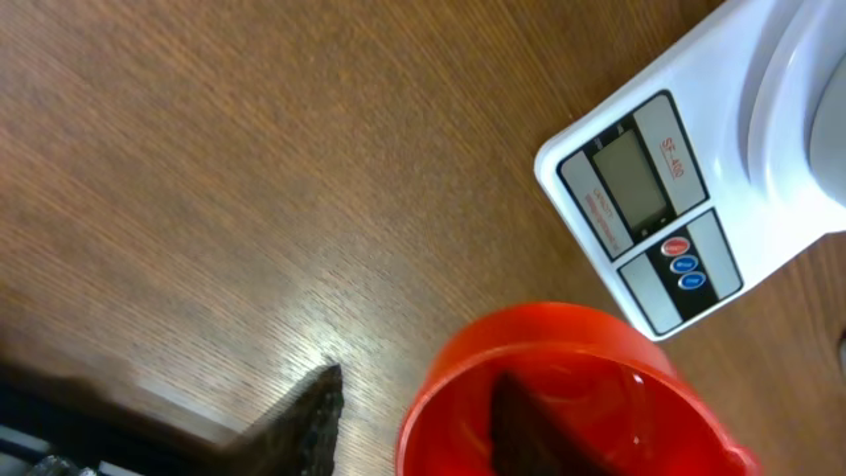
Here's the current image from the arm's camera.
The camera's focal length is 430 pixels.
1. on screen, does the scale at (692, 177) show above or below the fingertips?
above
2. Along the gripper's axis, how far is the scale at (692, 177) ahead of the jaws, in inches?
approximately 4.9 inches
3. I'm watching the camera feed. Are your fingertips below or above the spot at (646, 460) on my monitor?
above
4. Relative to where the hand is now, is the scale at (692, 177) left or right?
right
